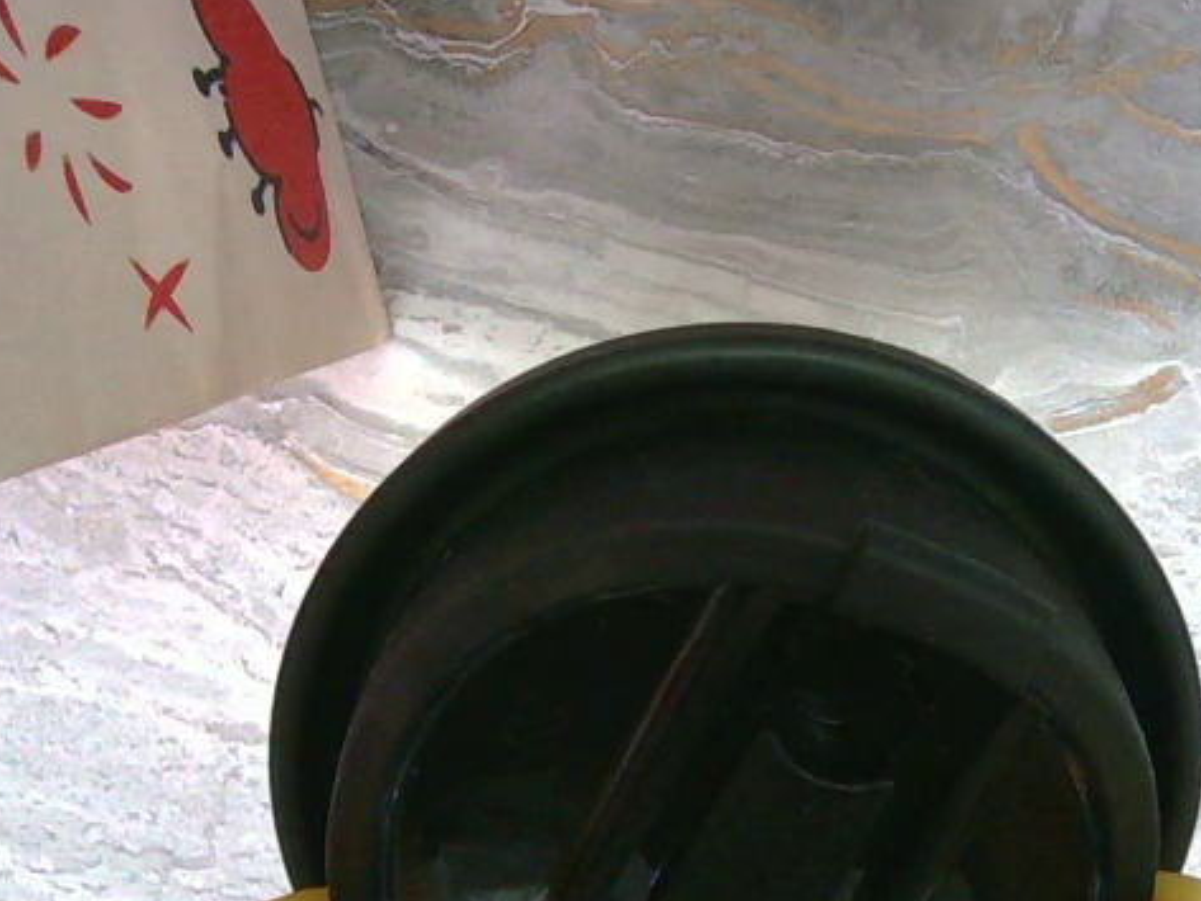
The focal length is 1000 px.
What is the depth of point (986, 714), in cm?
7.6
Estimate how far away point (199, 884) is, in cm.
20.3
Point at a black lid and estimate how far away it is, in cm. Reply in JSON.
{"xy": [740, 699], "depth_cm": 7.6}
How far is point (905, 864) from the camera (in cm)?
8.0
